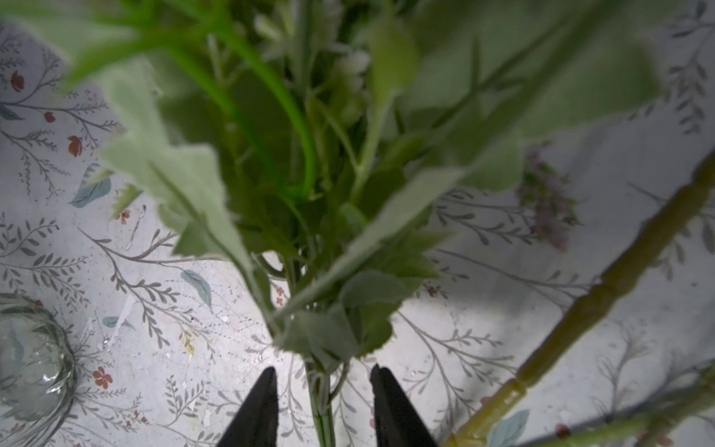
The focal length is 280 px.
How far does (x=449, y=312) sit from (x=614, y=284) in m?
0.065

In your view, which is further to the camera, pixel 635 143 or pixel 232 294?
pixel 232 294

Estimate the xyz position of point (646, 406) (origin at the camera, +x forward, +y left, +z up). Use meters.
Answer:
(0.131, -0.119, -0.071)

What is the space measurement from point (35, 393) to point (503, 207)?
312 mm

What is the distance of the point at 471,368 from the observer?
13.7cm

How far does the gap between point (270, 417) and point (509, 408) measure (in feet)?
0.375

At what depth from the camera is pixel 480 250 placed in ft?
0.434

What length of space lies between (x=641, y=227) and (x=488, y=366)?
3.18 inches

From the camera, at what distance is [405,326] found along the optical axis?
13.9 cm

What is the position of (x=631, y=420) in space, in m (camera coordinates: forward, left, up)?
(0.132, -0.114, -0.078)

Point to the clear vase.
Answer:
(7, 360)

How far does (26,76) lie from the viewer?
0.150m

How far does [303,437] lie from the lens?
151mm

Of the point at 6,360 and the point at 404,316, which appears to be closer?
the point at 404,316

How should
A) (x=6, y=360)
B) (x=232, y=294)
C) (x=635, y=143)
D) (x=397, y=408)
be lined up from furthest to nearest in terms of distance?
(x=6, y=360) → (x=232, y=294) → (x=635, y=143) → (x=397, y=408)

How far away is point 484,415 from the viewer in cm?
13.8

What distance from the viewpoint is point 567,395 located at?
0.439 ft

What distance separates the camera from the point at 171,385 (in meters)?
0.157
